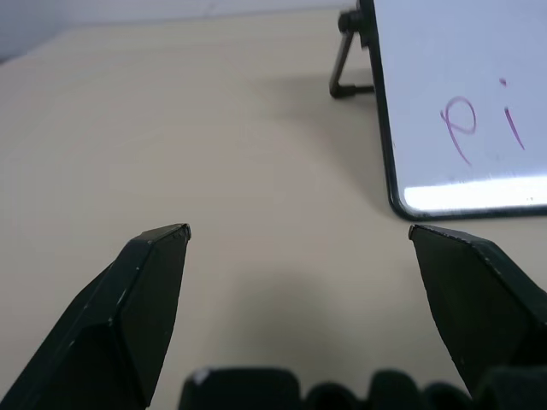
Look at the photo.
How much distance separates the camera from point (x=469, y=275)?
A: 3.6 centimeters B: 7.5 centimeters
B: 7.5 centimeters
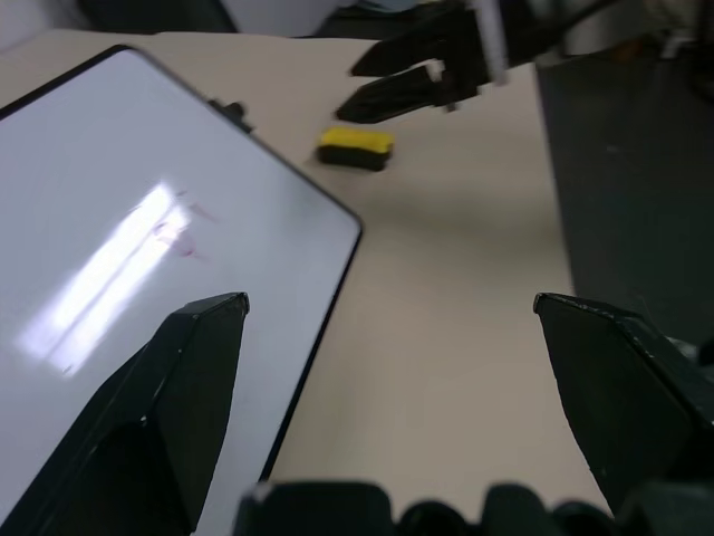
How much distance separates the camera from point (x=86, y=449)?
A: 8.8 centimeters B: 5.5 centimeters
B: 5.5 centimeters
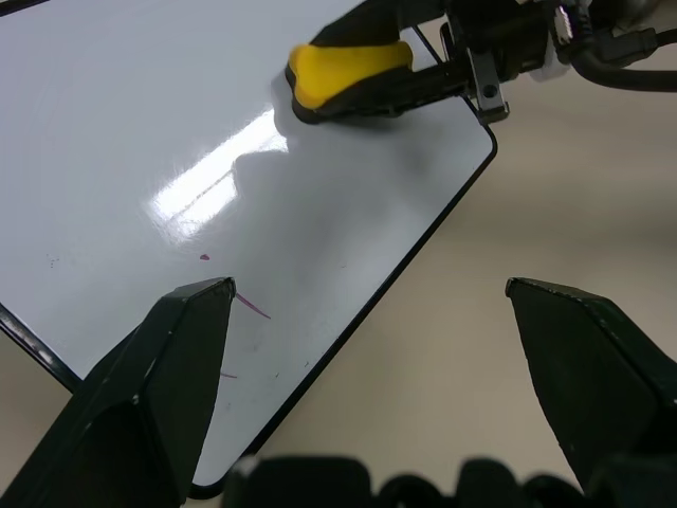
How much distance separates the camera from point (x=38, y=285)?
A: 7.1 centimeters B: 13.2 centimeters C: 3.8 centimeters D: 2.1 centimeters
B: 13.2 centimeters
